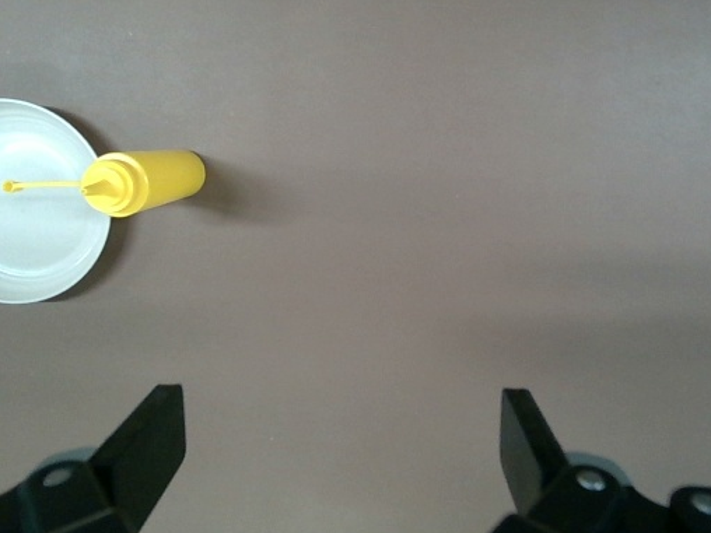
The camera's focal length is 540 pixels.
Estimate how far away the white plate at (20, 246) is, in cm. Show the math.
Real size ≈ 19.6 cm
Edges: (20, 101), (20, 302)
Size in pixels = 302 - 101 = 201 px
Distance from the camera = focal length × real size / size in pixels = 540 × 19.6 / 201 = 52.7 cm
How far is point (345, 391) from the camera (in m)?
0.556
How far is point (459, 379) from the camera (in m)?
0.553
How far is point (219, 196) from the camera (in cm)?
53.6
